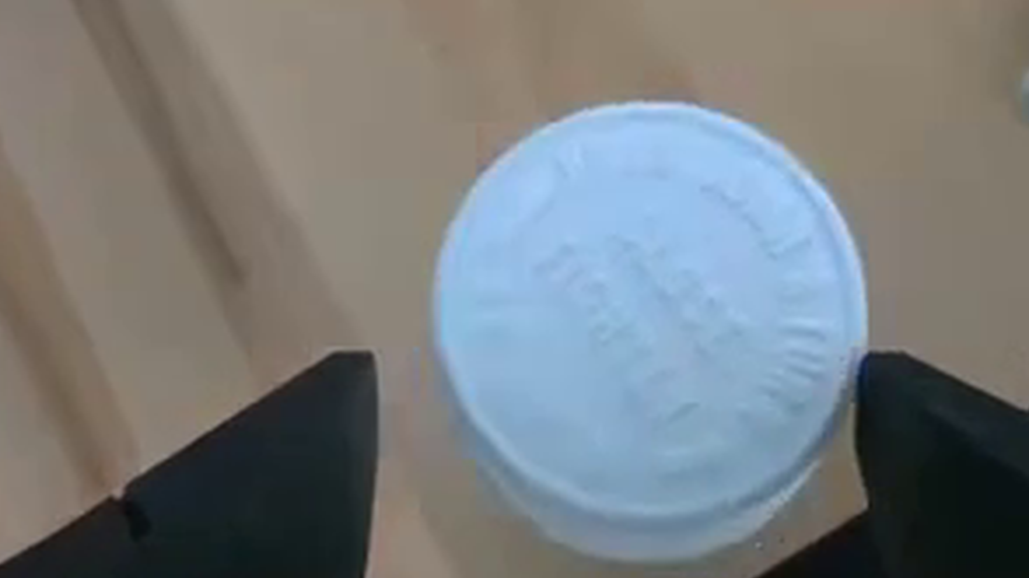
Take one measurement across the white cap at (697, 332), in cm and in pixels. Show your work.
True size ≈ 4.3 cm
Opposite edges: (435, 332), (866, 332)
Size in the image = 866 − 435 = 431 px
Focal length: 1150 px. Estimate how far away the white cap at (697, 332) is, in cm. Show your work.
Depth = focal length × true size ÷ size in the image = 1150 × 4.3 ÷ 431 = 11.5 cm
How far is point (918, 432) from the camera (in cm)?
9.3
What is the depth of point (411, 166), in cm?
22.1
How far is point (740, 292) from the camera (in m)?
0.114
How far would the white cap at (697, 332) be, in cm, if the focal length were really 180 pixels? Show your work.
Depth = focal length × true size ÷ size in the image = 180 × 4.3 ÷ 431 = 1.8 cm
